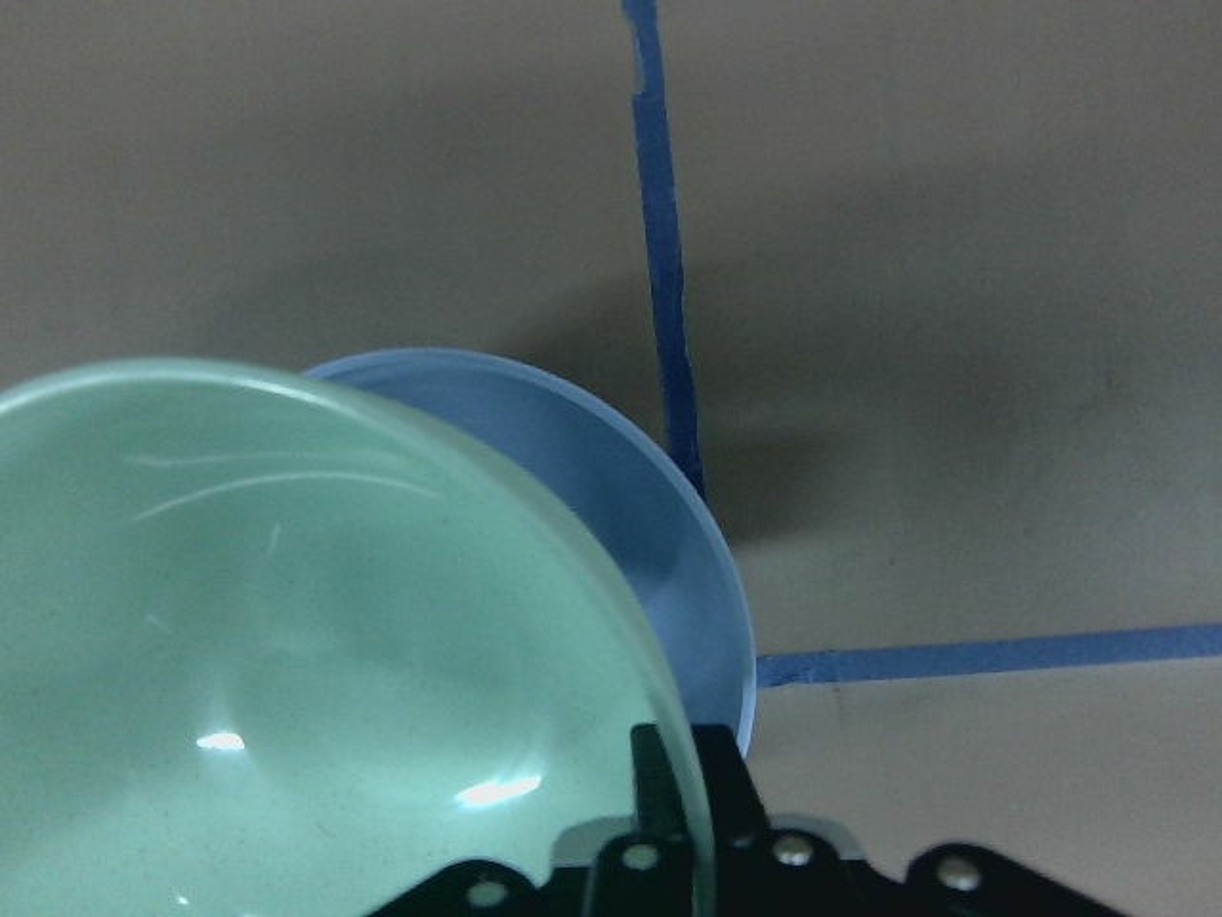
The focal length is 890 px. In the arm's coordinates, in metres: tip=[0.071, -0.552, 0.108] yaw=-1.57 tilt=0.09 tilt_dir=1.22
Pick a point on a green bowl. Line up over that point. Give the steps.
Green bowl: pixel (319, 660)
Spot straight below the gripper: (689, 665)
Error right in the image ≈ -0.071 m
Error up in the image ≈ 0.020 m
Image right, in the arm's axes = (cos(yaw), sin(yaw)) = (cos(-1.57), sin(-1.57)) = (0.001, -1.000)
Image up, in the arm's axes = (-sin(yaw), cos(yaw)) = (1.000, 0.001)
Move = error right · image right + error up · image up = -0.071 · (0.001, -1.000) + 0.020 · (1.000, 0.001) = (0.020, 0.071) m
New position = tip + move = (0.071, -0.552) + (0.020, 0.071) = (0.091, -0.481) m
Length of the move = √(0.020² + 0.071²) = 0.074 m
Lined up before the move (within 0.02 m)? 0.074 ≥ 0.02, so no
